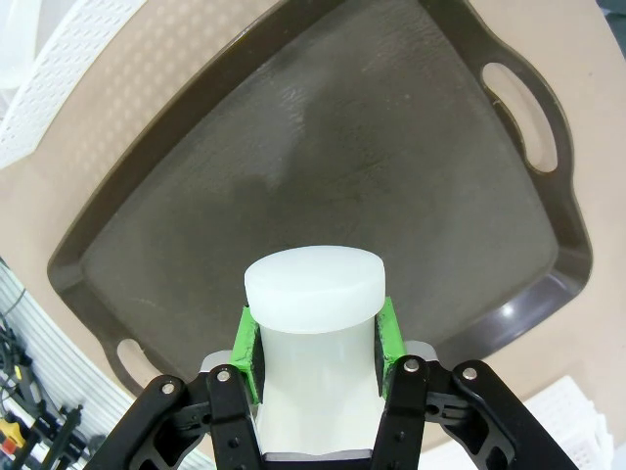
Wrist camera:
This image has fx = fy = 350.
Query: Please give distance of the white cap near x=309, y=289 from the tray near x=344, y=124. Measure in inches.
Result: 5.6 in
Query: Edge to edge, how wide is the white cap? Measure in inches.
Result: 1.8 in
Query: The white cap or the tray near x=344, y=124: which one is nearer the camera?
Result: the white cap
